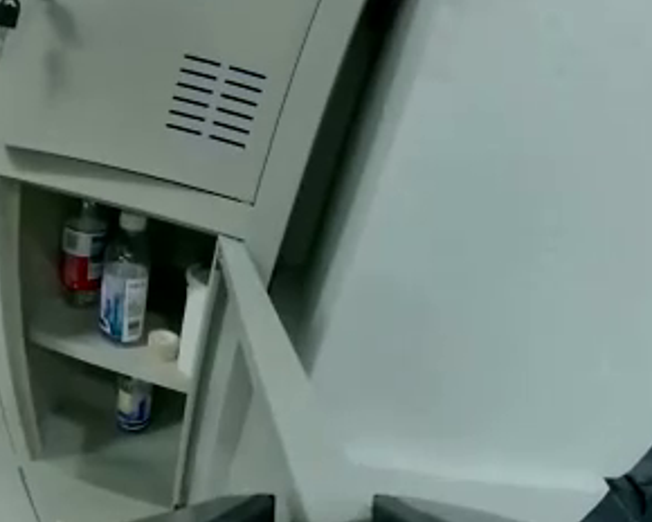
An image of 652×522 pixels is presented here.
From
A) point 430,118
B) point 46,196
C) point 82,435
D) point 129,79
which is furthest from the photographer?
point 82,435

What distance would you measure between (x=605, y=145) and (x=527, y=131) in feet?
0.239

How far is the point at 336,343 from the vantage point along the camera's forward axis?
250 mm

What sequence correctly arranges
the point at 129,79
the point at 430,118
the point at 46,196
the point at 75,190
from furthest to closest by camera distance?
1. the point at 46,196
2. the point at 75,190
3. the point at 129,79
4. the point at 430,118

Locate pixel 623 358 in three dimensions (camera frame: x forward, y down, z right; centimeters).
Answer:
(27.0, 8.5, 30.4)

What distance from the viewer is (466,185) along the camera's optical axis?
22.5 cm

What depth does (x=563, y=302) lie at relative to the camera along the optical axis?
250 mm

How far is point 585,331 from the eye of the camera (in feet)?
0.849

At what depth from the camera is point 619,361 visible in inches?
10.67

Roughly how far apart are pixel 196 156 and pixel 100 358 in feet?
0.996

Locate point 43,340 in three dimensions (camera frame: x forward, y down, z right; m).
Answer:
(0.364, 0.090, -0.377)

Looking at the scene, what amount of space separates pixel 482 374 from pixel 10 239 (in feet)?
1.627

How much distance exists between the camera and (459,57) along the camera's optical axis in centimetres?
20.3

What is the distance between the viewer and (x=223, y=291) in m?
0.297

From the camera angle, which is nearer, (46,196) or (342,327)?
(342,327)

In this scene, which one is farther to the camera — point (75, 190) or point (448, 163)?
point (75, 190)

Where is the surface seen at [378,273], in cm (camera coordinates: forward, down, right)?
(23.9, 0.8, 3.7)

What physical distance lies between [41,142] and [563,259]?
0.449m

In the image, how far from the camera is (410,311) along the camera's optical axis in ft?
0.809

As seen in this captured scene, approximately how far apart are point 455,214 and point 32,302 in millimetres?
529

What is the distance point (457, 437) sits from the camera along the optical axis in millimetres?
281

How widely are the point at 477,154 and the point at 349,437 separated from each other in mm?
249

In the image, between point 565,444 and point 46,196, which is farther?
point 46,196
